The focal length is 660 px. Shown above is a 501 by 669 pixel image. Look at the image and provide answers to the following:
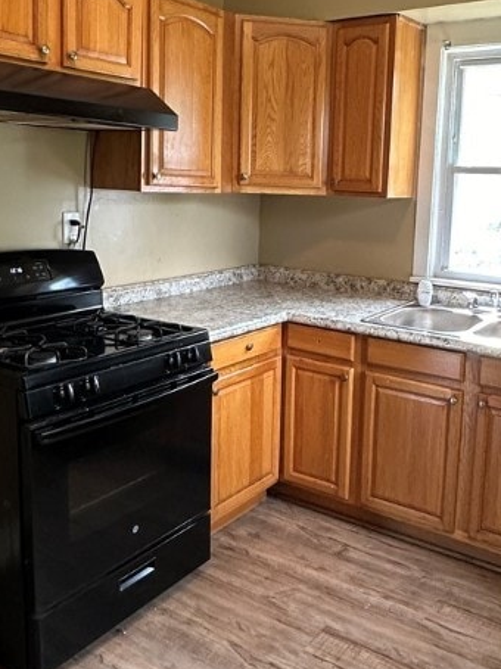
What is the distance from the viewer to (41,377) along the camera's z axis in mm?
1924

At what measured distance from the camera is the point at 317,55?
2.96 meters

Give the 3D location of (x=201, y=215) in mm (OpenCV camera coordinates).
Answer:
(-247, -606, 3341)

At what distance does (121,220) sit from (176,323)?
63 centimetres

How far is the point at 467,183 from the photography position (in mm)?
3061

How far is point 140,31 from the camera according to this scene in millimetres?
2495

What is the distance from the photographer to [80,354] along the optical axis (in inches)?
83.6

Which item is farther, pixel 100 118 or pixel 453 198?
pixel 453 198

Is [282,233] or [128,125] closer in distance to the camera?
[128,125]

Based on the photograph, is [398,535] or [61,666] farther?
[398,535]

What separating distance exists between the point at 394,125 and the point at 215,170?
0.83m

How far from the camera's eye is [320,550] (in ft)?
9.24

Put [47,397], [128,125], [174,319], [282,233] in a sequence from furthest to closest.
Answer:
[282,233] → [174,319] → [128,125] → [47,397]

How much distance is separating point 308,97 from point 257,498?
74.3 inches

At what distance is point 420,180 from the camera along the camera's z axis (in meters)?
3.12

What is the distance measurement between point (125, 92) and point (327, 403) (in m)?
1.53

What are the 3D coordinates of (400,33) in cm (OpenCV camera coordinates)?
(67, -135, 281)

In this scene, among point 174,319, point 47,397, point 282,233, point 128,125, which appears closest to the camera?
point 47,397

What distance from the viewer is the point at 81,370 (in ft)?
6.66

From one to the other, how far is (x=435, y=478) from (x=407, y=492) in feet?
0.49

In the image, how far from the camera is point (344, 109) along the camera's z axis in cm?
297

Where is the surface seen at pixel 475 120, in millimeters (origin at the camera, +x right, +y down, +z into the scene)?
(1065, -1017, 2990)

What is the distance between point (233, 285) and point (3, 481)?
71.7 inches
